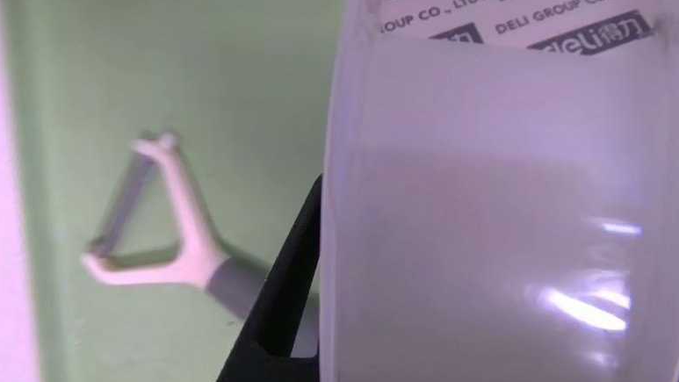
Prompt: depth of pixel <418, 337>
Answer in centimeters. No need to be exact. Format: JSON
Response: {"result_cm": 7}

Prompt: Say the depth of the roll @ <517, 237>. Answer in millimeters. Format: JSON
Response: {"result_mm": 73}

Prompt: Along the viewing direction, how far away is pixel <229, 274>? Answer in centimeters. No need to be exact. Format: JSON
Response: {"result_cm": 24}

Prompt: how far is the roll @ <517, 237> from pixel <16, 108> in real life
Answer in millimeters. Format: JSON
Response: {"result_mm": 261}

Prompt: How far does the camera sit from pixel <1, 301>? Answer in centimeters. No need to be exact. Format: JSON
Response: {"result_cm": 29}

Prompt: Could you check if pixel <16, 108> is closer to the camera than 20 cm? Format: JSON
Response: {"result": false}

